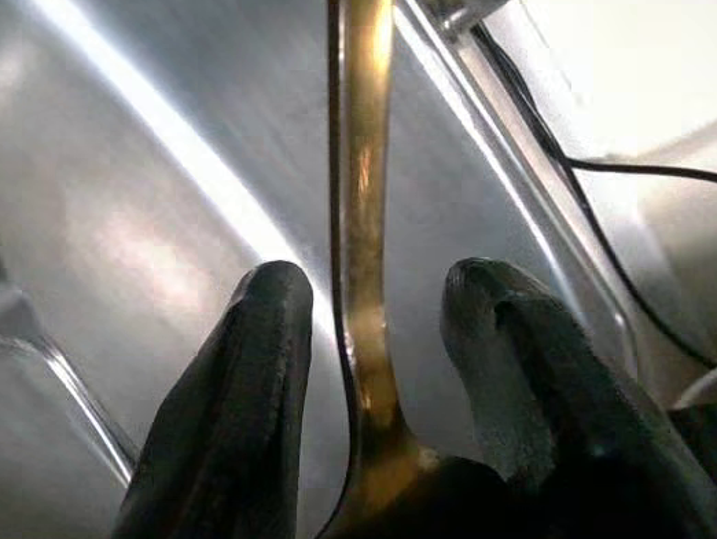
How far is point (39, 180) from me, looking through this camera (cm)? Around 28.8 cm
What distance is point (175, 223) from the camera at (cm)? Around 35.6 cm
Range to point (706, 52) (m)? Around 0.374 m
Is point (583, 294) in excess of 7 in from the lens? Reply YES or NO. YES
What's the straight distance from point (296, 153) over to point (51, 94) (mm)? Around 153 mm
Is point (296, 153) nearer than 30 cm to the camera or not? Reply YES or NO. NO
